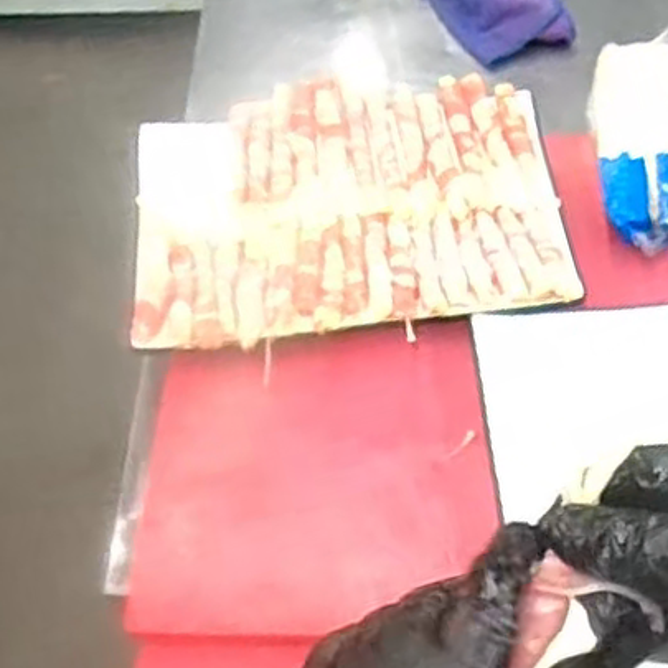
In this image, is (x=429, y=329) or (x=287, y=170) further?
(x=287, y=170)

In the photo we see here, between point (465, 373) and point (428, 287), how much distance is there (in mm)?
65

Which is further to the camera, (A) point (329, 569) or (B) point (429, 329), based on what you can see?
(B) point (429, 329)

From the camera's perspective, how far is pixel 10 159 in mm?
1929

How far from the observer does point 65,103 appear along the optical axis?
6.331ft

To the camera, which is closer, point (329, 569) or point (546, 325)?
point (329, 569)

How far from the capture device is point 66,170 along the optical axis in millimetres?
1881

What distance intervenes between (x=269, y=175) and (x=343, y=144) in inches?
2.34

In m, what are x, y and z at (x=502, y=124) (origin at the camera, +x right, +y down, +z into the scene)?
(0.123, -0.152, 0.734)

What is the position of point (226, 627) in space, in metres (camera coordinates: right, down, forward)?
(-0.059, 0.161, 0.546)

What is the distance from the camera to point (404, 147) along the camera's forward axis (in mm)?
733

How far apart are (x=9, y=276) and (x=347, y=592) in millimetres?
1439

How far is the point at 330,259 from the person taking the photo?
26.66 inches

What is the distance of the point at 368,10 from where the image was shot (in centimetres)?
92.4

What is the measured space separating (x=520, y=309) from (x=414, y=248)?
0.293 feet

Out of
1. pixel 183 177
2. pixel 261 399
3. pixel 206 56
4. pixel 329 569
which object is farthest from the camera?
pixel 206 56

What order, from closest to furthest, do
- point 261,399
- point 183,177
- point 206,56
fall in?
1. point 261,399
2. point 183,177
3. point 206,56

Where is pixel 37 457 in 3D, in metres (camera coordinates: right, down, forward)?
(-0.451, 0.189, 1.543)

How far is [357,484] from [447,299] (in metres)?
0.14

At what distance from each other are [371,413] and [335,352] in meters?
0.05

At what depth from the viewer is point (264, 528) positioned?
582 mm

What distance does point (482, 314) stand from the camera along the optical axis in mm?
635

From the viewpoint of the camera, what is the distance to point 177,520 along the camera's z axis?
1.939ft
